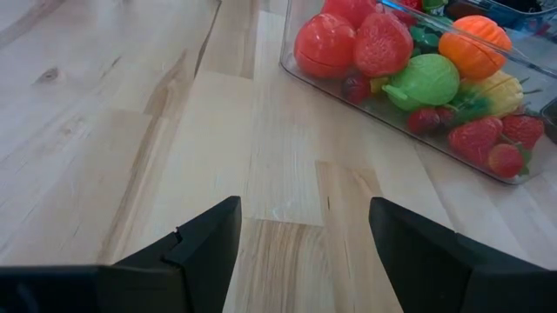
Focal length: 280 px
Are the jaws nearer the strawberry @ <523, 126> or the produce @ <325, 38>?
The produce.
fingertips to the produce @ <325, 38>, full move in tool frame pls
1.0 inches right, 2.7 inches up, 5.8 inches forward.
